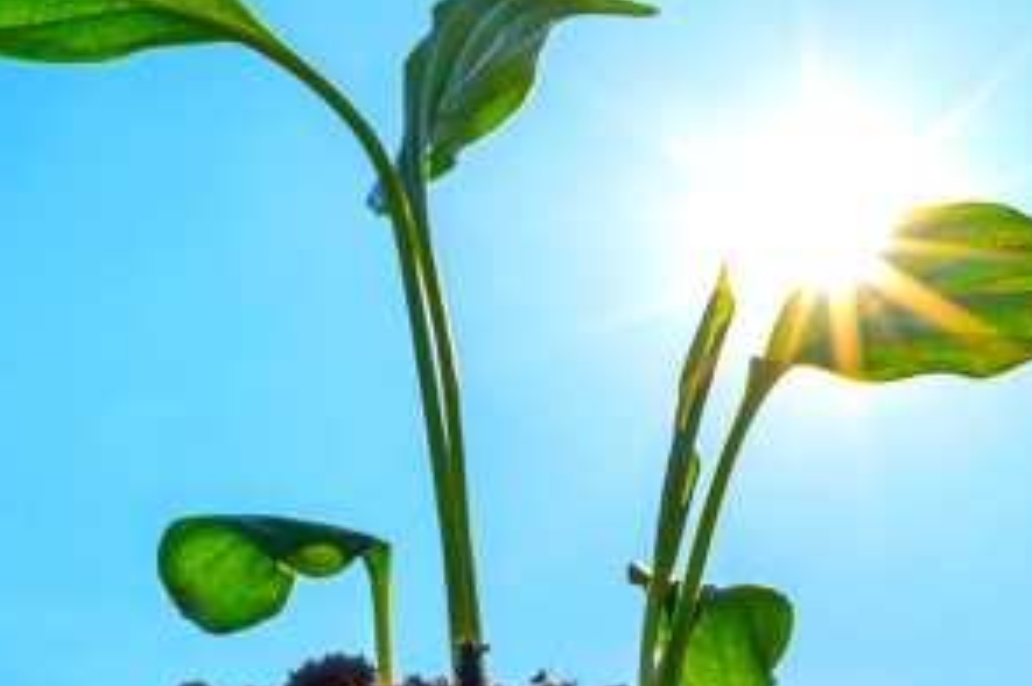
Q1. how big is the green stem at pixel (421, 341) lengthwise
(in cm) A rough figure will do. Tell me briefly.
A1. About 7 cm.

